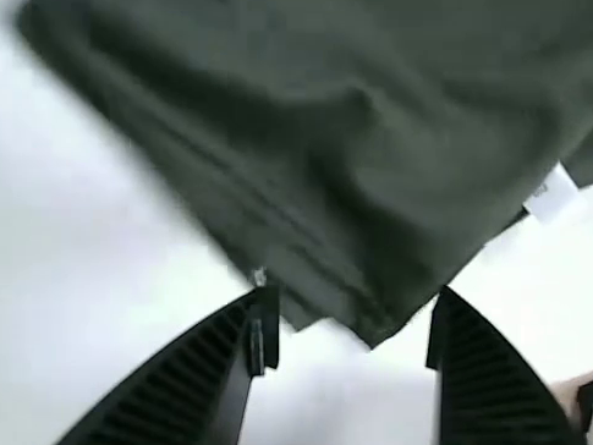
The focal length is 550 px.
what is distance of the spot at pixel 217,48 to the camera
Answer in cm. That's 18.1 centimeters.
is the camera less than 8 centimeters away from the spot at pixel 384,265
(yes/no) no
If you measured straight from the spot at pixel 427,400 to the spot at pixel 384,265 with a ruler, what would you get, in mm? 64 millimeters or so.
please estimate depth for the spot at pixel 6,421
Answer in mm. About 247 millimeters.
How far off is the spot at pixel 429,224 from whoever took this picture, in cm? Somewhere near 19.2 centimeters.
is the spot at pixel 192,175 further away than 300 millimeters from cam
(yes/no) no
